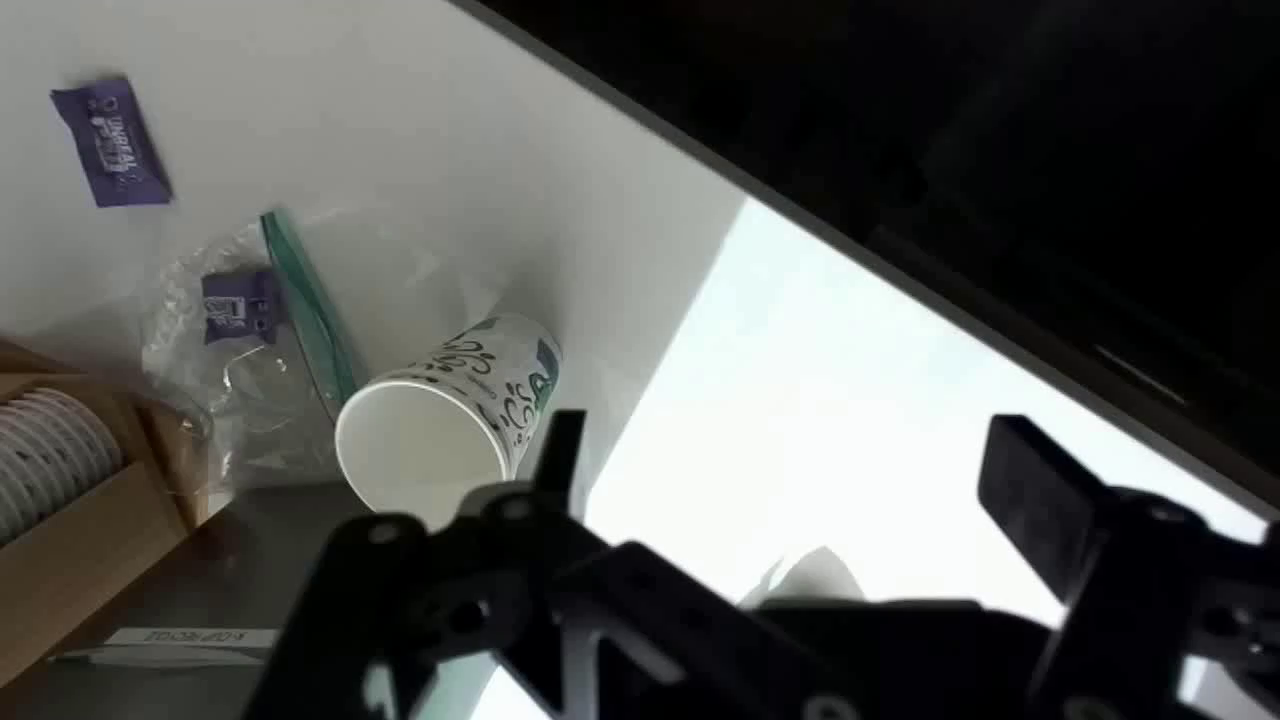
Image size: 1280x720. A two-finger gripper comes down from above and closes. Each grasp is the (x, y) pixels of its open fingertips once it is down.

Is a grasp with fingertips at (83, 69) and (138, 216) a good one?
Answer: Yes

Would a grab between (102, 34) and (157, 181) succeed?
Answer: No

